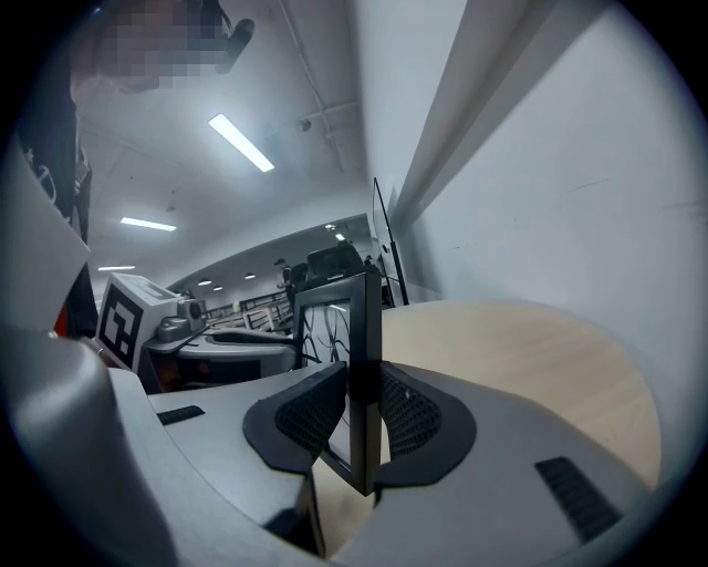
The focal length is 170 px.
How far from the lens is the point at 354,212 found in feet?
10.250

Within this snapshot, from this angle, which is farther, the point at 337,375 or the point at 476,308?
the point at 476,308

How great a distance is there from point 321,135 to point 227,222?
297.7 cm

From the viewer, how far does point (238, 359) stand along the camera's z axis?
0.112 meters

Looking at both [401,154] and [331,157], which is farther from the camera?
[331,157]

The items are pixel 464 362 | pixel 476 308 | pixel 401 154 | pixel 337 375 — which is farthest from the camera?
pixel 401 154

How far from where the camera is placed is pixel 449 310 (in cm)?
60.8

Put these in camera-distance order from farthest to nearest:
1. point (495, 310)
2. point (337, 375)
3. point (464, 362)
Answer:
1. point (495, 310)
2. point (464, 362)
3. point (337, 375)

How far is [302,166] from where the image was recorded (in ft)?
8.656

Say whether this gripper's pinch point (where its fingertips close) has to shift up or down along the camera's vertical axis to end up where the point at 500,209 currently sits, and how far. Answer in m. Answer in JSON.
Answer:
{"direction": "up", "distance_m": 0.305}

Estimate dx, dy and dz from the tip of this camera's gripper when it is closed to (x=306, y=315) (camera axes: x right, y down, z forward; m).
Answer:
(-0.041, -0.022, 0.041)

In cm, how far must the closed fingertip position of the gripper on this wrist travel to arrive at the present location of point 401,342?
39.5

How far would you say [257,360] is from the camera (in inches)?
4.70

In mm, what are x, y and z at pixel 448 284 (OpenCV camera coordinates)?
(623, 22, 1074)

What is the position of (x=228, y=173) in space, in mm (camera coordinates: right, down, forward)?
(-2305, -1902, 2183)

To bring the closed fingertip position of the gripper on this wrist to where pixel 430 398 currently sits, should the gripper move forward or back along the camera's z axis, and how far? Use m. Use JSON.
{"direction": "back", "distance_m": 0.043}

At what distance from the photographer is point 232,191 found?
2678mm

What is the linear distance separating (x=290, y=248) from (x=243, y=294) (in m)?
1.899

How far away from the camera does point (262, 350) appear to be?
0.124m

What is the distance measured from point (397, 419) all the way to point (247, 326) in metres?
4.025

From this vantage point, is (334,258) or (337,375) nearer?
(337,375)

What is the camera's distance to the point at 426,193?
1.041 m

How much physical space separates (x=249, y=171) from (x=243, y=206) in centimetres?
112.9

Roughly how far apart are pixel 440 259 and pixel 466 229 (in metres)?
0.420

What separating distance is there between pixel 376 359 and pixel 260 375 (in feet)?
0.340

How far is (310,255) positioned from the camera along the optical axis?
936 mm

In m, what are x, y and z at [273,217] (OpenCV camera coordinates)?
(-1.824, -1.357, 3.215)
